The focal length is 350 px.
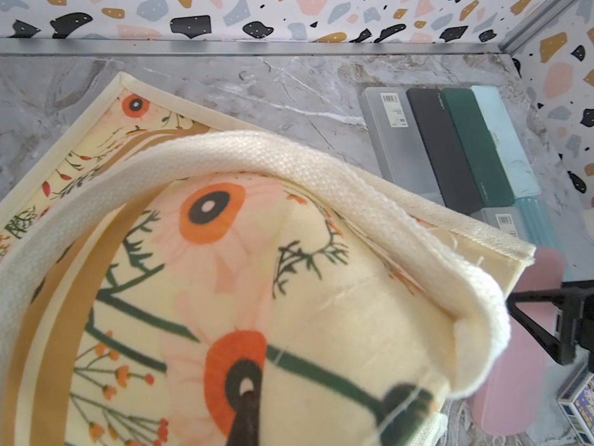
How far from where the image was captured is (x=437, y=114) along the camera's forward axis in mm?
564

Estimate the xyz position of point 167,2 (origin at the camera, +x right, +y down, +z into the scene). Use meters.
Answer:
(-0.164, -0.259, 0.424)

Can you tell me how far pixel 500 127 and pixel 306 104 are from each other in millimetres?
343

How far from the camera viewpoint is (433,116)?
1.838 feet

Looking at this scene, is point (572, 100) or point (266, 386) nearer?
point (266, 386)

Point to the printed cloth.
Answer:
(155, 318)

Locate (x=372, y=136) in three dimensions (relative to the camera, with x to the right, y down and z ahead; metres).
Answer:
(0.109, -0.119, 0.527)

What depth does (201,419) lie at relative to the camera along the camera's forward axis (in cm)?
9.9

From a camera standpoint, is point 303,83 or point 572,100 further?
point 572,100

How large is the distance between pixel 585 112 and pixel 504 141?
0.23m

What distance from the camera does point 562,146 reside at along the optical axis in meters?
0.74

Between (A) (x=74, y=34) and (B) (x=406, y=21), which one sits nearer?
(A) (x=74, y=34)

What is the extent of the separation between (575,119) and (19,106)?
2.997 feet

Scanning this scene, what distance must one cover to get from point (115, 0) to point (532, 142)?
72.2 centimetres

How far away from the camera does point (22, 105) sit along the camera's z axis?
1.173 feet

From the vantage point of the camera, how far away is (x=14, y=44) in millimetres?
375

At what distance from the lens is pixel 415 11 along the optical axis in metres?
0.60

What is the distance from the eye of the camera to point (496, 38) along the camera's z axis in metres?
0.76
